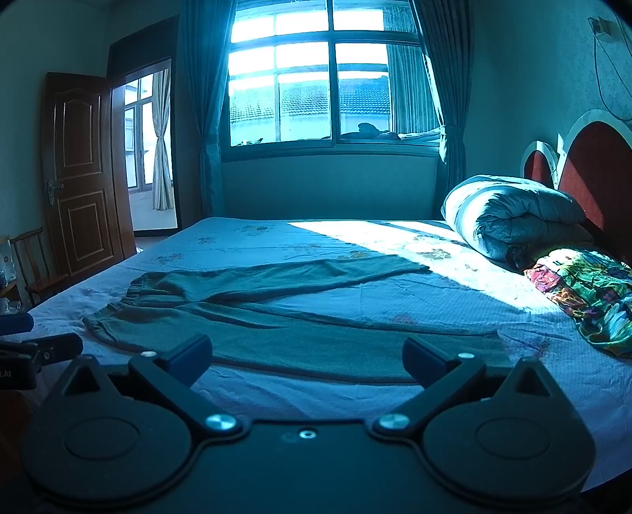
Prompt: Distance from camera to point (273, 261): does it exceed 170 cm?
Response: no

